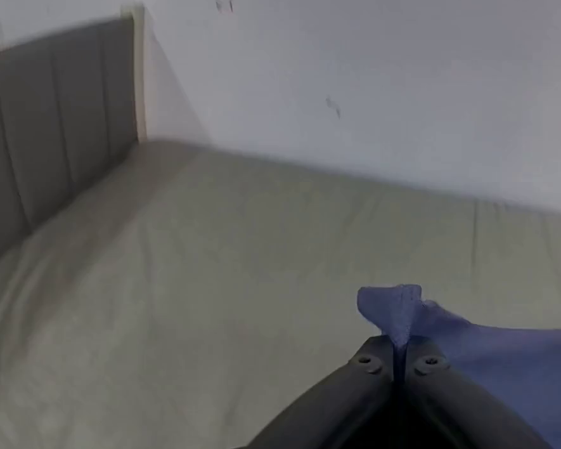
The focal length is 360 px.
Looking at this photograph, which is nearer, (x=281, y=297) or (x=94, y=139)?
(x=281, y=297)

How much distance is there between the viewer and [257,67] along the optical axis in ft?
2.98

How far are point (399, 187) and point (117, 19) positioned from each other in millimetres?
900

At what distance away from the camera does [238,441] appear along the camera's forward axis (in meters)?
0.41

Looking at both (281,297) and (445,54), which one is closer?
(281,297)

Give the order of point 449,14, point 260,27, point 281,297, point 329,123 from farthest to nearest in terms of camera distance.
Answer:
point 329,123
point 260,27
point 449,14
point 281,297

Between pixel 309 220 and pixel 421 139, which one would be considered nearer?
pixel 309 220

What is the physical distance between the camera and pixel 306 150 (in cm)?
100.2

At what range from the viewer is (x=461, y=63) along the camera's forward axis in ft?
2.43

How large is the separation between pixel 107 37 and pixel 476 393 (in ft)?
3.34

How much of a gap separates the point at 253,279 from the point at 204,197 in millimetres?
286

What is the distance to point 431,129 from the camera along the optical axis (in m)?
0.86

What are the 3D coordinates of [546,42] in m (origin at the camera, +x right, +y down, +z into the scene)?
(0.630, -0.454, 0.630)

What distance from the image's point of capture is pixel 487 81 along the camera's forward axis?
2.432 feet

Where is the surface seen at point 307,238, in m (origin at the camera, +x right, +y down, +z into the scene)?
(0.055, 0.028, 0.736)

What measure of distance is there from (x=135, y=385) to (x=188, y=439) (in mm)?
107

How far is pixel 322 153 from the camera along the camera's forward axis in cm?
99.3

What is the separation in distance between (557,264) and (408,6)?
726mm

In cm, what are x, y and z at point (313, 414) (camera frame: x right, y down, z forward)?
(0.5, 4.2, 7.4)

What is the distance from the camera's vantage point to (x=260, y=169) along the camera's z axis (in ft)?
3.16

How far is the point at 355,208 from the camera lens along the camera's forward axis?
2.732ft

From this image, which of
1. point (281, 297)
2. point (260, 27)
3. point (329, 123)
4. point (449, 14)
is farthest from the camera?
point (329, 123)

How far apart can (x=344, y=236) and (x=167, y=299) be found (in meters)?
0.37
